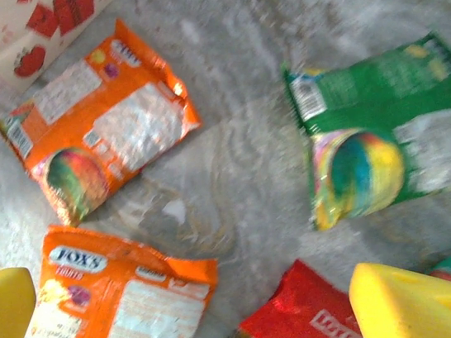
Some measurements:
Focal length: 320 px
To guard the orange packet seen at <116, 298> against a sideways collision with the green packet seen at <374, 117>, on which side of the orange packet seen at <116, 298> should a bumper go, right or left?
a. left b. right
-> b
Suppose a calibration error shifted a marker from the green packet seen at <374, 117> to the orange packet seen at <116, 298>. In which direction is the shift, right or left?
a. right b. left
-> b
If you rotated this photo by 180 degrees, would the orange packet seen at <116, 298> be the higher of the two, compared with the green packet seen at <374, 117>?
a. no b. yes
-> b
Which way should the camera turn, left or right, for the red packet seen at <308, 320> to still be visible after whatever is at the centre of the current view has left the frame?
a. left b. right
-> b
